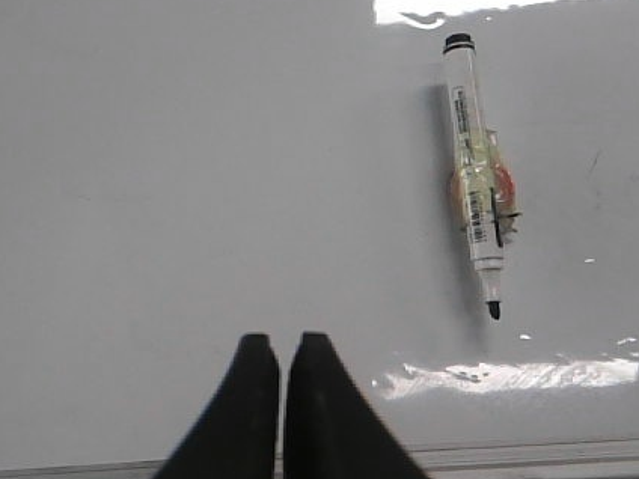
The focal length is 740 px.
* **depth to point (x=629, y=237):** 361 mm
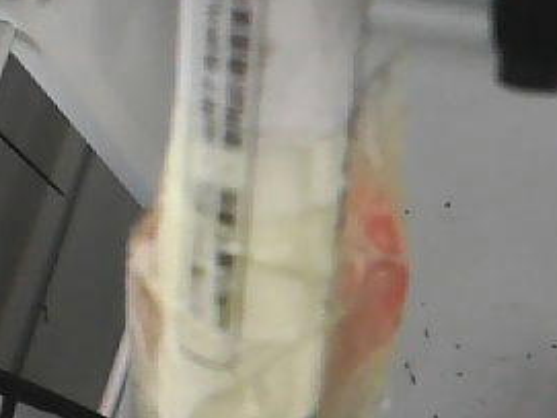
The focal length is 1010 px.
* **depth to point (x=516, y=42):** 71 mm
